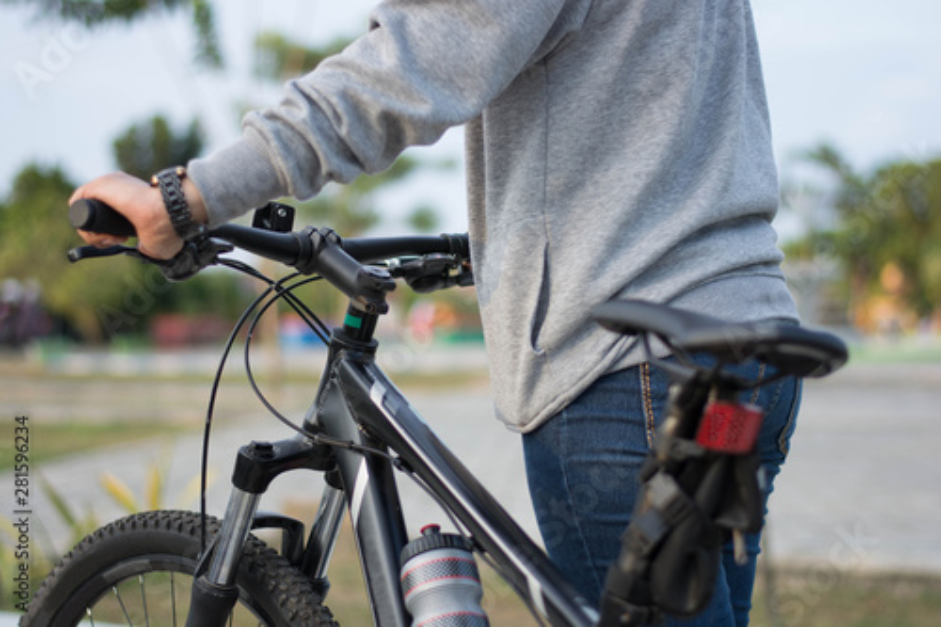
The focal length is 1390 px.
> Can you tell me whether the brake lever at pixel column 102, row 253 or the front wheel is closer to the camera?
brake lever
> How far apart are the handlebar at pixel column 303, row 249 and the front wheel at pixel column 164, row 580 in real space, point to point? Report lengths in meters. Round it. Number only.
0.5
